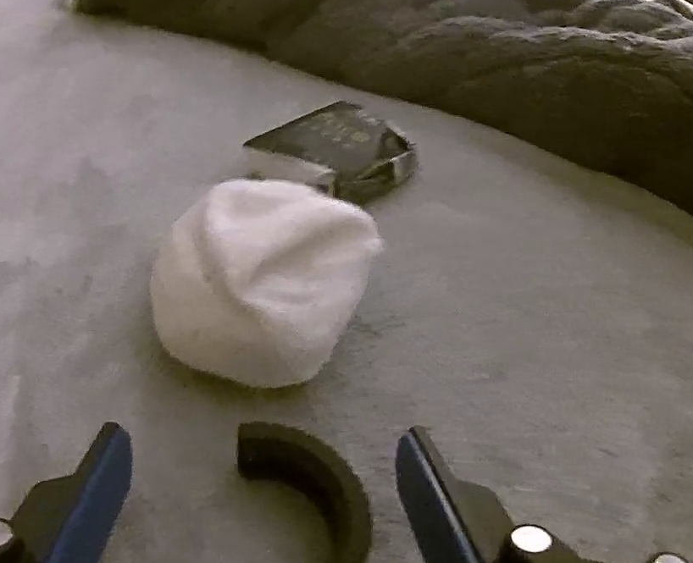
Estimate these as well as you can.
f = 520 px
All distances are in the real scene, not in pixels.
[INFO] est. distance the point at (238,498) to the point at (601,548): 10.4 cm
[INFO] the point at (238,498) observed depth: 12.1 cm
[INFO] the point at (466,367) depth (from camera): 16.5 cm
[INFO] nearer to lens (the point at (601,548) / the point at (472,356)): the point at (601,548)
